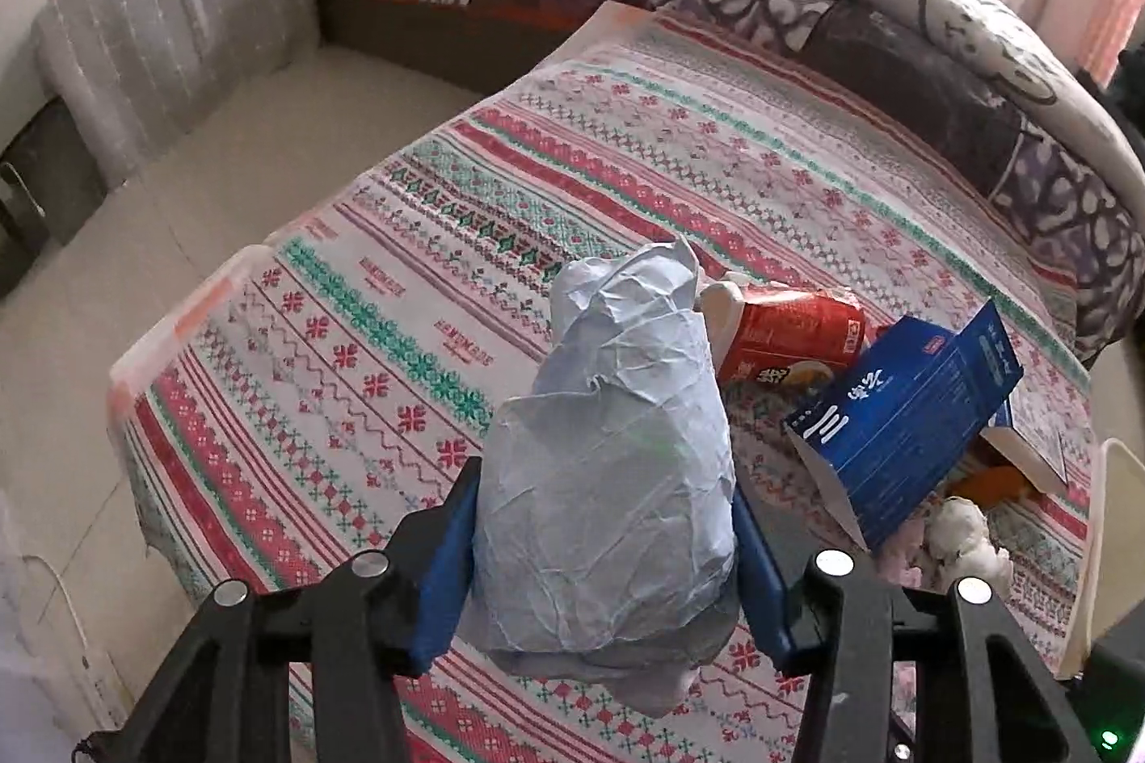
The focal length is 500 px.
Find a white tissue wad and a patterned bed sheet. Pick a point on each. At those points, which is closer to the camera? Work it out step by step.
White tissue wad: pixel (605, 526), depth: about 8.5 cm
Patterned bed sheet: pixel (313, 399), depth: about 23.4 cm
Depths: 8.5 < 23.4
Answer: white tissue wad
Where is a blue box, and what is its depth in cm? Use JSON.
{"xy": [879, 436], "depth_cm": 20.3}
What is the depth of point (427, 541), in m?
0.080
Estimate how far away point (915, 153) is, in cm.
41.7
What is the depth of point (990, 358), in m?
0.212
